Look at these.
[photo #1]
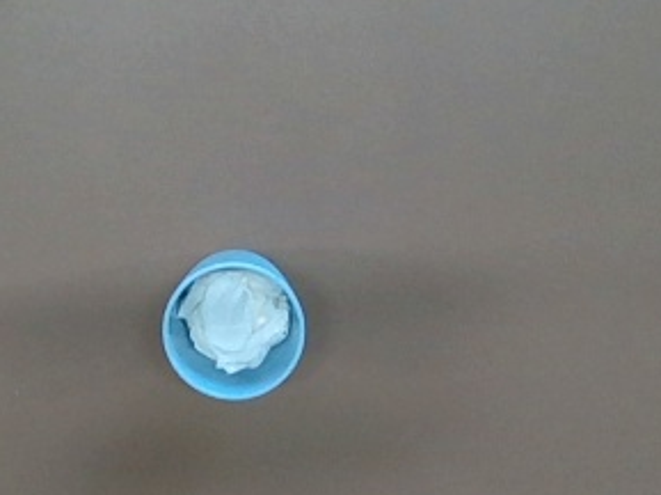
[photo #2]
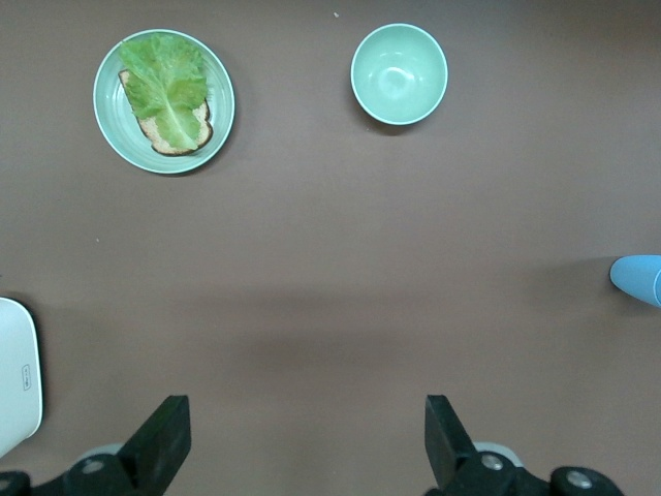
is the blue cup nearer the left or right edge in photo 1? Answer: left
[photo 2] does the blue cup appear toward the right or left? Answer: right
